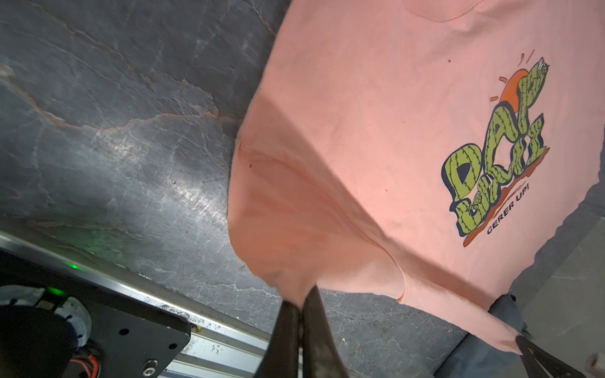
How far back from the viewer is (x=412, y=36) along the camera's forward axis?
178 millimetres

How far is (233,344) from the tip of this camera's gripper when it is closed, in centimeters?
17.3

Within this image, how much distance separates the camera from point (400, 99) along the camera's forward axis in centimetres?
19.3

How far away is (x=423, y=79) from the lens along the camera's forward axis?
196 mm

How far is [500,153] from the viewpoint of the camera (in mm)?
284

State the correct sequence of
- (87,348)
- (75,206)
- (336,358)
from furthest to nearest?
1. (87,348)
2. (75,206)
3. (336,358)

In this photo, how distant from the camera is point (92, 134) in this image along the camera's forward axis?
12.3 cm

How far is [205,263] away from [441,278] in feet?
1.13

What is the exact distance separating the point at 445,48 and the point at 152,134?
250mm

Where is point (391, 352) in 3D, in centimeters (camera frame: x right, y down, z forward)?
(14.9, 27.1, 35.4)

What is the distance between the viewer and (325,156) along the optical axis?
0.594 feet

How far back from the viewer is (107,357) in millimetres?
168

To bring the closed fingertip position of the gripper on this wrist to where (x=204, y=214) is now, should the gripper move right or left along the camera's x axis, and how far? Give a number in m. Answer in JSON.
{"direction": "left", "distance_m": 0.074}

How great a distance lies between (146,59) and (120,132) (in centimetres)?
4.3

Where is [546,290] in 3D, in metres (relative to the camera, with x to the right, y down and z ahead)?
(0.700, 0.298, 0.604)

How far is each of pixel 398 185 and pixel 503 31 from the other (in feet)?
0.59

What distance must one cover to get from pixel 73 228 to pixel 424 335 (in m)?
0.50

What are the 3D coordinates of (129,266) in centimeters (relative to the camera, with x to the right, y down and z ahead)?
(-12.6, 5.9, 15.4)

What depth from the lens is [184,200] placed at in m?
0.15

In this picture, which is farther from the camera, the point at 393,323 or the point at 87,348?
the point at 393,323

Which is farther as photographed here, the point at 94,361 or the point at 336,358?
the point at 94,361

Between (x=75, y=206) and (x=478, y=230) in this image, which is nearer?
(x=75, y=206)

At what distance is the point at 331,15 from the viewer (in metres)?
0.15

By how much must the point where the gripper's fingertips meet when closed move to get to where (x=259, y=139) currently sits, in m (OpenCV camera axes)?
(-0.031, -0.080, 0.065)

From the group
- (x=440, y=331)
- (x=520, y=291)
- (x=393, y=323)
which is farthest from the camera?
(x=520, y=291)

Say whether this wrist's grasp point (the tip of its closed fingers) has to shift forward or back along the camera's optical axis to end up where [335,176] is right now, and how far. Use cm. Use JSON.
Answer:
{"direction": "forward", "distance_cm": 9.7}

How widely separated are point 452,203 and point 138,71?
1.122ft
